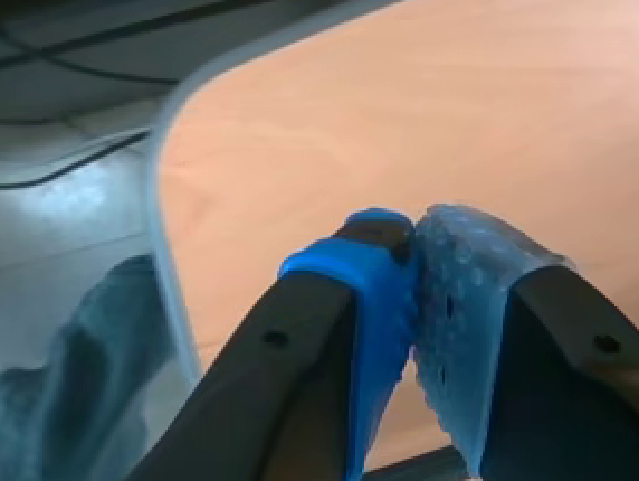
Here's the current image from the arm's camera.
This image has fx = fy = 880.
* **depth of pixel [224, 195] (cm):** 36.0
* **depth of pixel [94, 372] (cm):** 83.4
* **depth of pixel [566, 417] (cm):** 9.1
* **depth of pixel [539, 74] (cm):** 34.1
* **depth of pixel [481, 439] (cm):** 11.4
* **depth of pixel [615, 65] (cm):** 33.8
